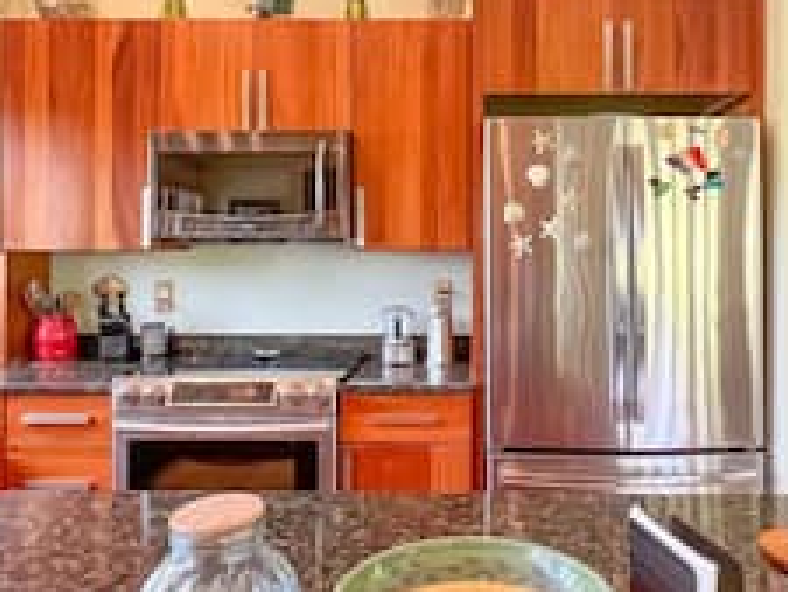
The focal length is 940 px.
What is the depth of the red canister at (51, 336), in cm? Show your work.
Opposite edges: (54, 311), (53, 361)
True span: about 18.4 cm
Apparent span = sqrt((54 - 53)^2 + (361 - 311)^2) = 50 px
Distance = focal length * true span / apparent span = 940 * 18.4 / 50 = 345.9 cm
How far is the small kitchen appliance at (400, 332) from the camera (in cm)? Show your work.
Opposite edges: (398, 304), (398, 367)
True span: about 22.8 cm
Apparent span = 367 - 304 = 63 px
Distance = focal length * true span / apparent span = 940 * 22.8 / 63 = 340.2 cm
